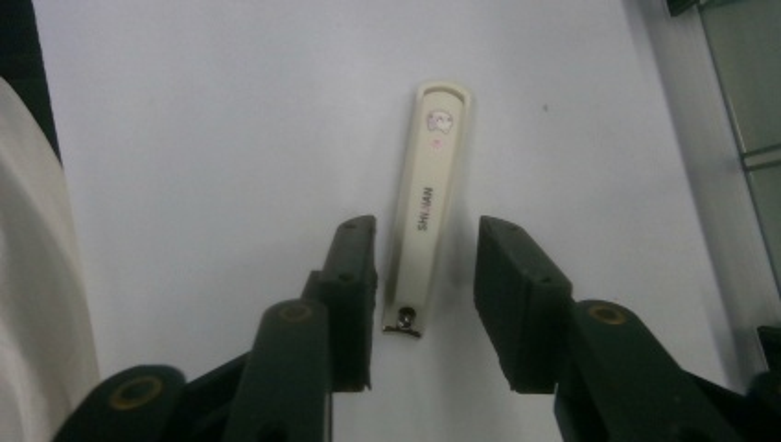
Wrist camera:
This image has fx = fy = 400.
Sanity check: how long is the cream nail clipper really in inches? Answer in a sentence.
The physical length of the cream nail clipper comes to roughly 2.8 inches.

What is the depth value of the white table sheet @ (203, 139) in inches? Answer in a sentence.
Seen from the camera, the white table sheet lies at a depth of 4.7 inches.

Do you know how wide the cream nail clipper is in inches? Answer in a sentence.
The estimated width of the cream nail clipper is 0.5 inches.

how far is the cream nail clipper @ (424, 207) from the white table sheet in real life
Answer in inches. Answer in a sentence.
The 3D distance between the white table sheet and the cream nail clipper comes to 2.7 inches.

